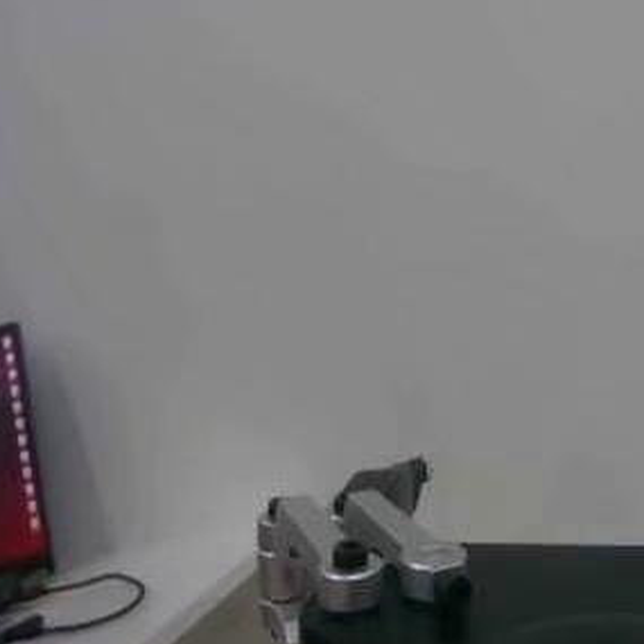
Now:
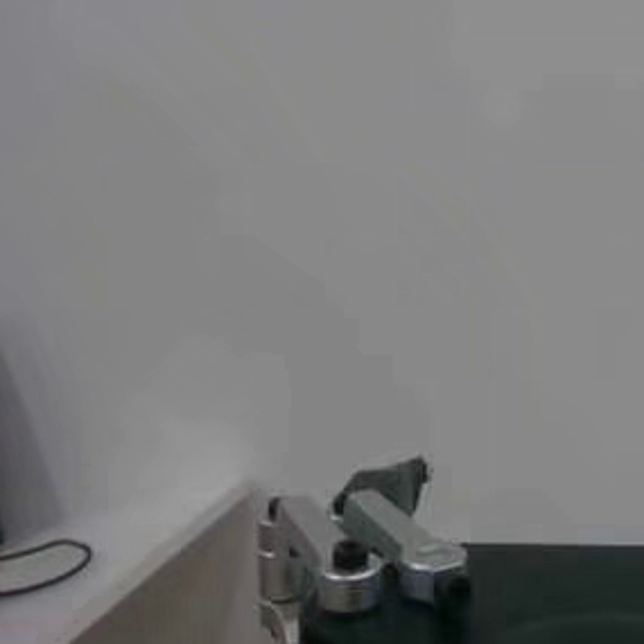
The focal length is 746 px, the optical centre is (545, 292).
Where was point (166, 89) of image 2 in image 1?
[237, 122]
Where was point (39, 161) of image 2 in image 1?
[110, 190]
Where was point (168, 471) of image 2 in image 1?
[220, 505]
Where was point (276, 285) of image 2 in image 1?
[338, 321]
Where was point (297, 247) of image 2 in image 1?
[360, 282]
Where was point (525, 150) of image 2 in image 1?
[596, 190]
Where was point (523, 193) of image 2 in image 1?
[592, 234]
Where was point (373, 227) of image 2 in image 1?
[438, 264]
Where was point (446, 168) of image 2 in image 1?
[514, 207]
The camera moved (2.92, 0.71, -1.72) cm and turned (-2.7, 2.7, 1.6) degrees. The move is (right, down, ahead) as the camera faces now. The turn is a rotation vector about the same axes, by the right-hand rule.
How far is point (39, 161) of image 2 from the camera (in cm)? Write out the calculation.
Match in image 1: (110, 190)
Lens distortion: too large to triangulate
Estimated depth ≈ 73.8 cm
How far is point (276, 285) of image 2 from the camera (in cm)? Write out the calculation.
Match in image 1: (338, 321)
Lens distortion: small
Corrected for the turn = (338, 321) rotated by (2.7, -2.7, -1.6) degrees = (300, 292)
Disparity in x = 300 - 276 = 24 px
Pixels from centre = 300 - 545 = -245 px
Depth = (focal length · move right - pixels from centre · move ahead) / disparity = (746 · 2.92 - (-245) · (-1.72)) / 24 = (2178.32 - 421.4) / 24 = 1756.92 / 24 = 73.2 cm
